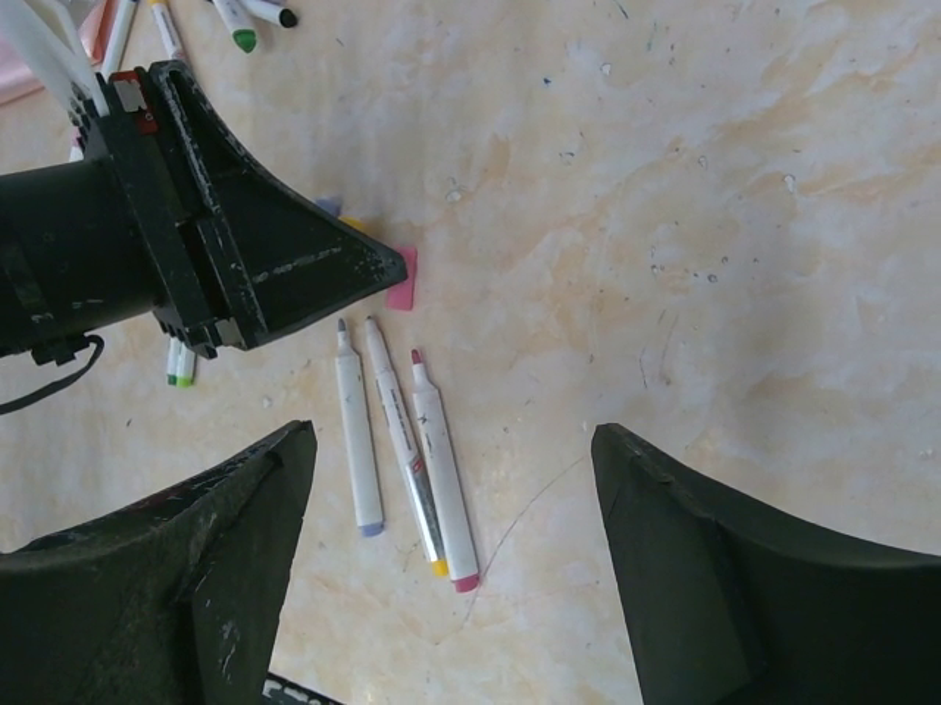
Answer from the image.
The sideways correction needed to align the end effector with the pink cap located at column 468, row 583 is 0.1 inches right.
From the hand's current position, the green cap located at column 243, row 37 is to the left.
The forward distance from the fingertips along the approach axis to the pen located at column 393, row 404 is 3.2 inches.
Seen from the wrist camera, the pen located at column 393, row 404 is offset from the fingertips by 1.3 inches left.
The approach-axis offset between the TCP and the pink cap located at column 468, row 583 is 0.3 inches.
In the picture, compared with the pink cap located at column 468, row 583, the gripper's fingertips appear higher.
